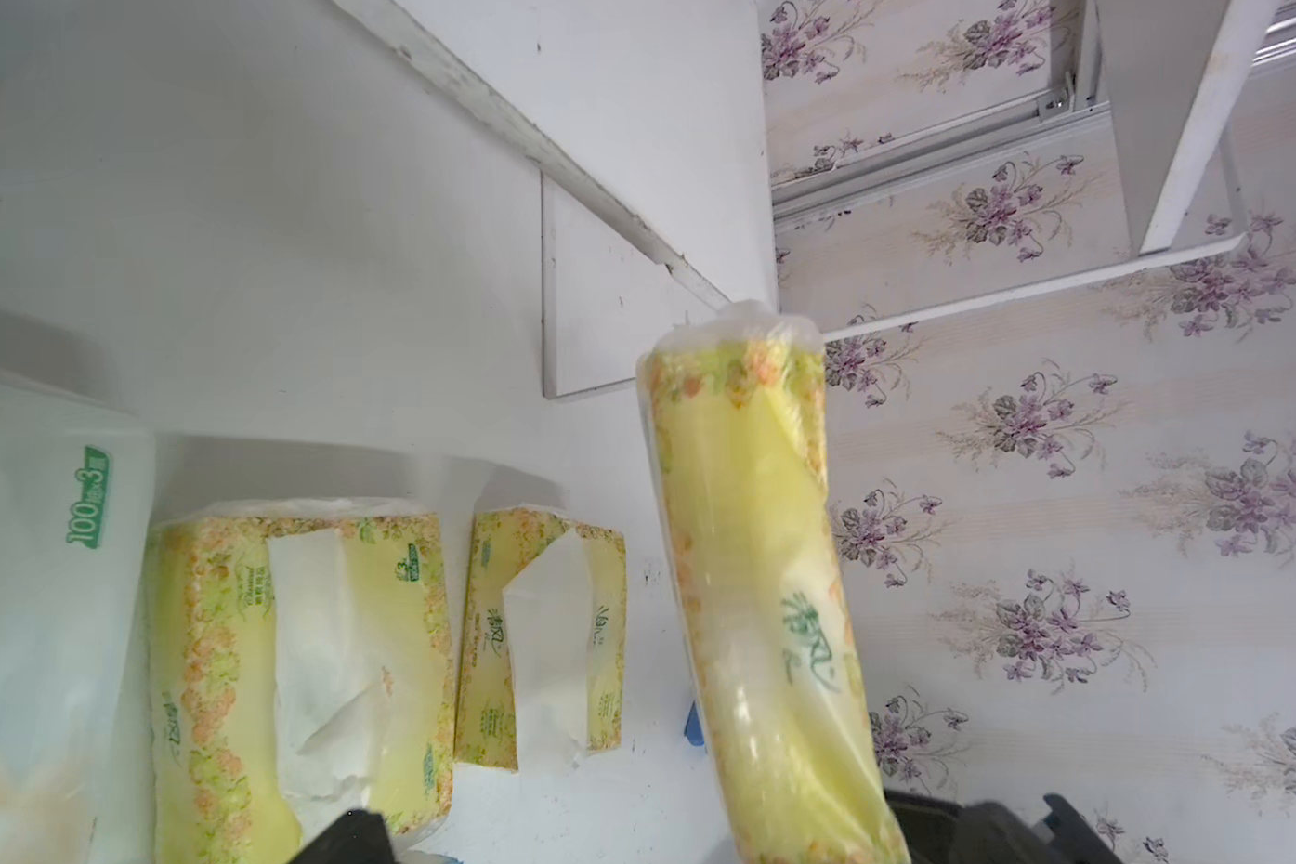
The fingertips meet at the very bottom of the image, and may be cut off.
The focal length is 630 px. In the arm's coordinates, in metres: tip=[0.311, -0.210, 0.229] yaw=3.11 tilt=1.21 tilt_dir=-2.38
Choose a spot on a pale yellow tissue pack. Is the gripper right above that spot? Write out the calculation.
Pale yellow tissue pack: at (735, 374)
Spot straight below the gripper: (64, 744)
Offset right in the picture: about 0.018 m
Offset up in the picture: about 0.078 m
Picture right, in the arm's axes = (cos(yaw), sin(yaw)) = (cos(3.11), sin(3.11)) = (-1.000, 0.032)
Picture up, in the arm's axes = (-sin(yaw), cos(yaw)) = (-0.032, -1.000)
Move = offset right * picture right + offset up * picture up = 0.018 * (-1.000, 0.032) + 0.078 * (-0.032, -1.000) = (-0.020, -0.077) m
New position = tip + move = (0.311, -0.210) + (-0.020, -0.077) = (0.291, -0.287) m
Length of the move = sqrt((-0.020)^2 + (-0.077)^2) = 0.080 m
Lined up (within 0.02 m)? 0.080 >= 0.02, so no
